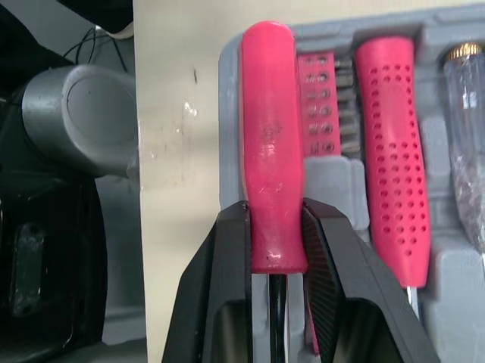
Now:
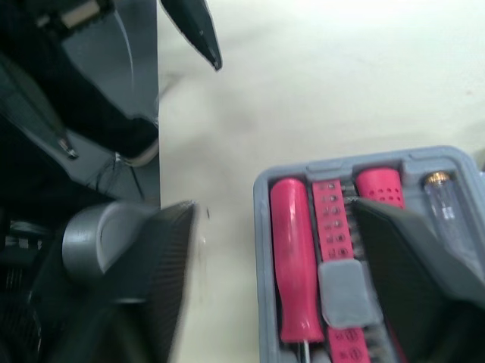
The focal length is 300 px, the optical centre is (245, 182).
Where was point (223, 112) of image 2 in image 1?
out of view
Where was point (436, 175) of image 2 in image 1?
[465, 47]
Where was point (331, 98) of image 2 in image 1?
out of view
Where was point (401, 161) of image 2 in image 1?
[421, 26]
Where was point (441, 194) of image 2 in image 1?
[465, 75]
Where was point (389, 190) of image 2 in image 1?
[397, 67]
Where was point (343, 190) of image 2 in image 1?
[337, 67]
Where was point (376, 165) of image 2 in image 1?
[386, 31]
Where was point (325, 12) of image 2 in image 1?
out of view
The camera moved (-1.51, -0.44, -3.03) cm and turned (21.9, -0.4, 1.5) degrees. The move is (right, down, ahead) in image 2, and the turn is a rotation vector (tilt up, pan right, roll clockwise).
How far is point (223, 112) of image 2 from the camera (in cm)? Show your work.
Same point in image 1: out of view, so can't triangulate
Depth by eye ≈ 23.2 cm
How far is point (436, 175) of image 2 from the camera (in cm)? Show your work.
Same point in image 1: (465, 47)
Lens distortion: small
Without the rotation = (465, 47) rotated by (-21.9, 0.4, -1.5) degrees = (446, 164)
Parallax in y = 164 - 175 = -11 px
Pixels from centre = 164 - 182 = -18 px
Depth = (focal length × move down - pixels from centre × move ahead) / parallax = (300 × (-0.44) - (-18) × (-3.03)) / (-11) = (-132 - 54.54) / (-11) = -186.54 / (-11) = 17.0 cm
